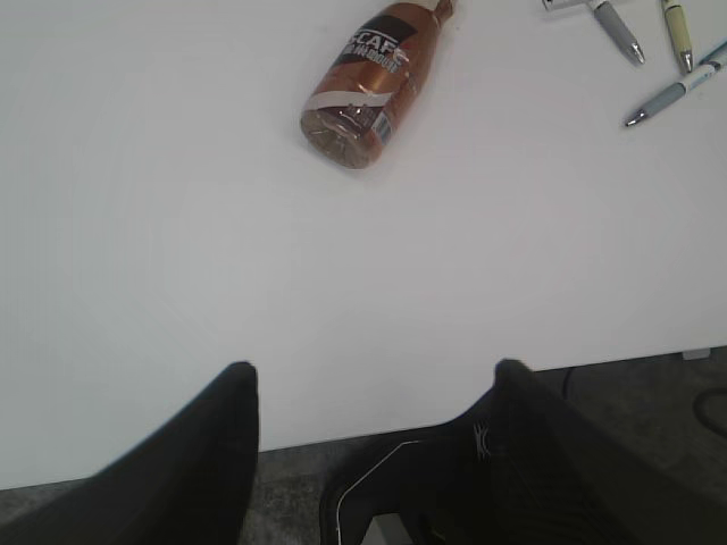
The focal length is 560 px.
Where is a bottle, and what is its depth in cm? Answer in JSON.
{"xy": [359, 105], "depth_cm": 33.9}
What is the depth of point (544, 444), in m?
0.09
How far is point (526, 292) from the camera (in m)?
0.39
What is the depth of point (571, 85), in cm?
42.5
